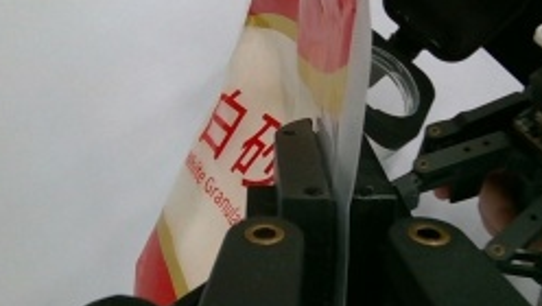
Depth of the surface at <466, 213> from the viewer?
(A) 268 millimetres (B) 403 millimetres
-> B
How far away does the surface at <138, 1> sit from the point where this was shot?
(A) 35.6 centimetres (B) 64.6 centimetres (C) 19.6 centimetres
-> A
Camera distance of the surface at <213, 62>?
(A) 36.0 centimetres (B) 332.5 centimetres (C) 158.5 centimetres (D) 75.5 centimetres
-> A
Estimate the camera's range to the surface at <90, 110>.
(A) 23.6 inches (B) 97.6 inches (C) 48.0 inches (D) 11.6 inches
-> D
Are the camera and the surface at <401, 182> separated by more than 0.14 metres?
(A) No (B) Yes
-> B
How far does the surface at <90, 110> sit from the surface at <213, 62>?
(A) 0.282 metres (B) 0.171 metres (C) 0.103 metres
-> C
